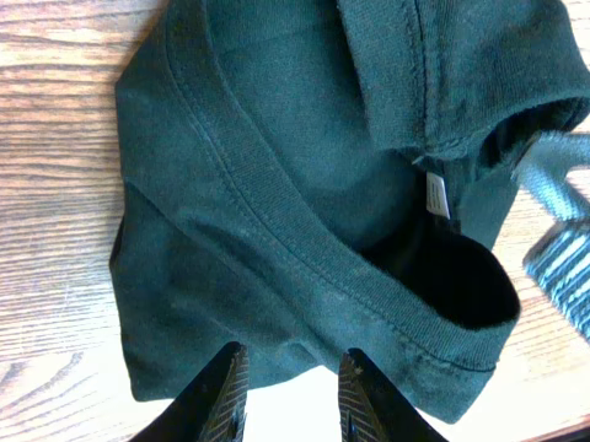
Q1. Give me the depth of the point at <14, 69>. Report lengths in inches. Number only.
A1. 6.5

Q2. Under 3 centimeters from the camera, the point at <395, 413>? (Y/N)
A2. N.

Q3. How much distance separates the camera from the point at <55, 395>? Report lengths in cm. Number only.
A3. 23.2

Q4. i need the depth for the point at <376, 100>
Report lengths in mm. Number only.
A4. 155

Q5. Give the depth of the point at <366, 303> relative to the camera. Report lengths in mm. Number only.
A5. 156

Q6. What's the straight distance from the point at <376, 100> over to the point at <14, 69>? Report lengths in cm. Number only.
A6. 14.9

